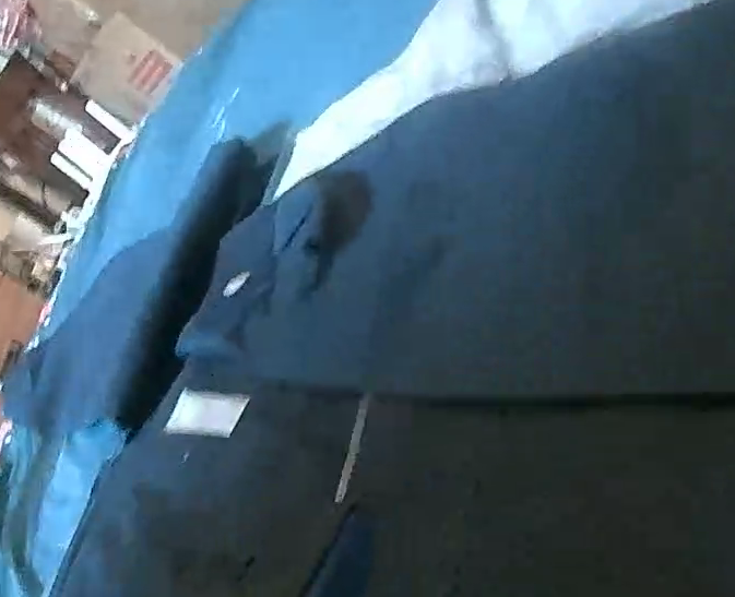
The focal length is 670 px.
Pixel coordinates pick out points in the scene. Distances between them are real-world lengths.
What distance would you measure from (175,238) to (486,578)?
38.5cm

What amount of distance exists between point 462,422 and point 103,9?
179.6 cm

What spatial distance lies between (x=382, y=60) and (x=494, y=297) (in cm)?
27.7

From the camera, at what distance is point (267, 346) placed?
0.334 meters

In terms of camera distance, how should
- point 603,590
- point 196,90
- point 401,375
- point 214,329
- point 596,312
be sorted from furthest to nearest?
point 196,90 > point 214,329 > point 401,375 > point 596,312 > point 603,590

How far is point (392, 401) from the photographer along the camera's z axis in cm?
25.0

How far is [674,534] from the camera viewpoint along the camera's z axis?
0.484 ft

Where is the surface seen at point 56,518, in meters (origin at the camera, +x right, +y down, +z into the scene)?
(-0.263, 0.165, 0.481)

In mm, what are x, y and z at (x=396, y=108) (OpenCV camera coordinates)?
(13, -110, 379)

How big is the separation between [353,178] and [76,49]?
68.09 inches

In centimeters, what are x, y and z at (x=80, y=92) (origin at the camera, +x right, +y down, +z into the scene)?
(-89.1, -60.7, 180.9)

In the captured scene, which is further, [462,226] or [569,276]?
[462,226]

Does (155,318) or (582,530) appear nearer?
(582,530)

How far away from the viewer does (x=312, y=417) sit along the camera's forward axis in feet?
0.925

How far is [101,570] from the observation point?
35.5 centimetres

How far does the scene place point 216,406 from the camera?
35.1 centimetres

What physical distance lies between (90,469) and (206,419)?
0.576 ft

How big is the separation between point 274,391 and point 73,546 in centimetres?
22.7

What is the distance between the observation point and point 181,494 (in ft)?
1.086

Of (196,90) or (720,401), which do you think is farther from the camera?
(196,90)

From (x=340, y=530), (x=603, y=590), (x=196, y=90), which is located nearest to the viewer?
(x=340, y=530)

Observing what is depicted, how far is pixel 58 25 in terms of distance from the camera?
1660mm

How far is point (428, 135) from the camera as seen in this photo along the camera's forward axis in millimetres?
315
